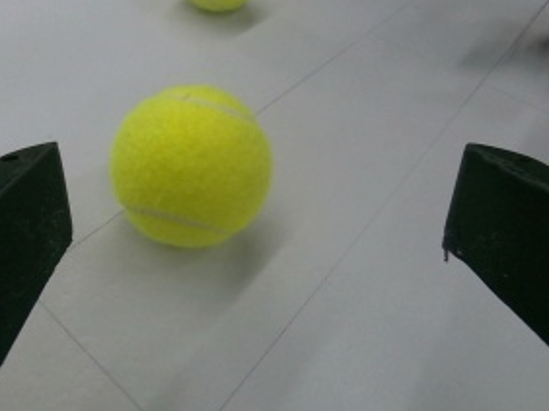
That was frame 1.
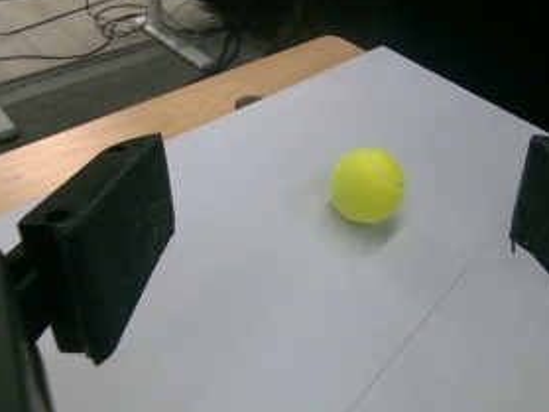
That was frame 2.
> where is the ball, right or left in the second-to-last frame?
left
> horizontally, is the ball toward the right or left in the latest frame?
right
